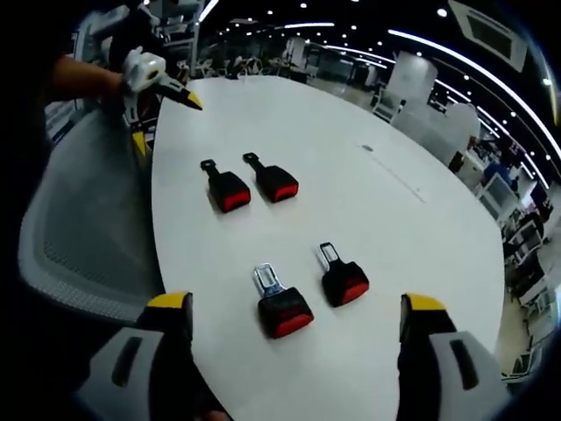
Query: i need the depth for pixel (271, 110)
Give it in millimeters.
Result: 642
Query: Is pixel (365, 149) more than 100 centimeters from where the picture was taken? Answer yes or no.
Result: No.
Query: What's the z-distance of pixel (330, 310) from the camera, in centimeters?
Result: 20.1
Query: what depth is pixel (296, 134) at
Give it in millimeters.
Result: 508
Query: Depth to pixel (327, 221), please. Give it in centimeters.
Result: 29.9
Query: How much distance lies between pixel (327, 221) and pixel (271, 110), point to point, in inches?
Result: 21.9
